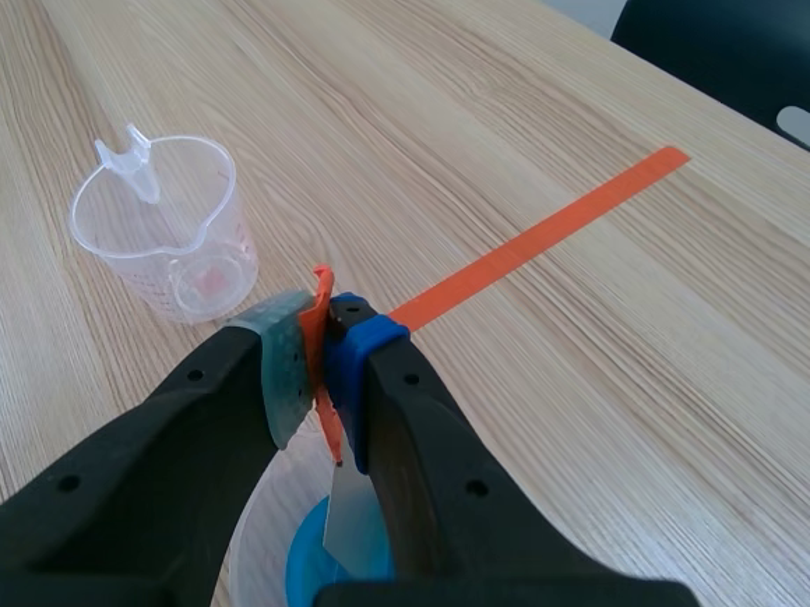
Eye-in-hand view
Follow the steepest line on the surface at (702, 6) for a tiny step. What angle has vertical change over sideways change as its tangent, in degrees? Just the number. 75
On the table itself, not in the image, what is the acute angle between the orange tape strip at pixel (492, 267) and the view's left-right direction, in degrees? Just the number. 34
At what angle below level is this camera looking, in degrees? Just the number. 58
